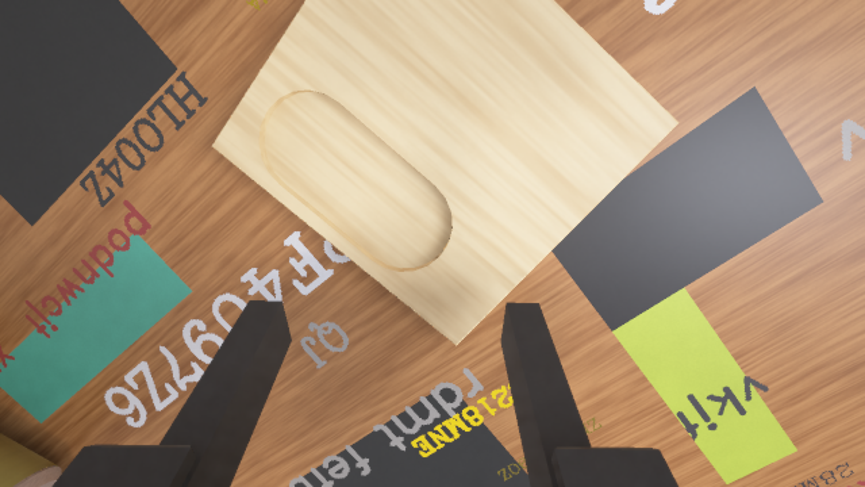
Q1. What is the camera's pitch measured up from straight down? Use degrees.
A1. roughly 15°

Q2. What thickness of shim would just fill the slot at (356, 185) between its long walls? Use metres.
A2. roughly 0.04m

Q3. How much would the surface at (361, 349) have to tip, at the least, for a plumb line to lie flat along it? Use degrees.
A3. roughly 90°

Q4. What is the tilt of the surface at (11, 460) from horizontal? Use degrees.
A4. roughly 63°

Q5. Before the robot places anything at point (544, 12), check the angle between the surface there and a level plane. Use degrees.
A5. roughly 0°

